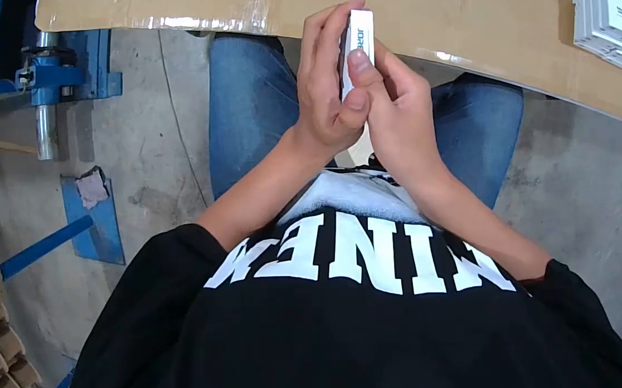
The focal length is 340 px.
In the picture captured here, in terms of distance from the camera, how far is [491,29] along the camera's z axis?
48.4cm

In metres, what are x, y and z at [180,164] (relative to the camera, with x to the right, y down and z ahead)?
(-0.544, -0.116, 1.344)

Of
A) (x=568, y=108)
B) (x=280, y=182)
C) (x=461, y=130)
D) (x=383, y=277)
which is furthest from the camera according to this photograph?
(x=568, y=108)

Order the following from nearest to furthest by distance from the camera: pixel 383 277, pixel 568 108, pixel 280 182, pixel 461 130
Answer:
1. pixel 383 277
2. pixel 280 182
3. pixel 461 130
4. pixel 568 108

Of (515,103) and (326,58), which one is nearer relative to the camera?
(326,58)

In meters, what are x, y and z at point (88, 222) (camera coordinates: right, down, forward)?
(-1.117, 0.165, 1.450)

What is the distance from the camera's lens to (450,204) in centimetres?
30.8

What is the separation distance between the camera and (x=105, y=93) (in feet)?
4.232

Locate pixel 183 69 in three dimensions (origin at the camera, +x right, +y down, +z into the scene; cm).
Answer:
(-52.7, -49.0, 125.3)

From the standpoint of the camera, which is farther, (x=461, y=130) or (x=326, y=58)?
(x=461, y=130)

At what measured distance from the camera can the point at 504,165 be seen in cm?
54.5

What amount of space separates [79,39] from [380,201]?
1.564 metres

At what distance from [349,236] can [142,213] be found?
4.556ft

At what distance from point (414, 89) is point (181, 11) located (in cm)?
46.8

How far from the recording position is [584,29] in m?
0.410

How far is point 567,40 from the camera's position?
18.33 inches

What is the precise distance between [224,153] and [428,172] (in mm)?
350

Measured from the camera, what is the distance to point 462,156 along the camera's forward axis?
0.528 meters

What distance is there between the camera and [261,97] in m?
0.545

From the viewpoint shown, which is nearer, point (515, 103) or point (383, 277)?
point (383, 277)

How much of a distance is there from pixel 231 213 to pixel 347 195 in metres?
0.129

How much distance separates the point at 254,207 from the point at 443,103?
19.38 inches

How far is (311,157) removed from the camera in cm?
35.4
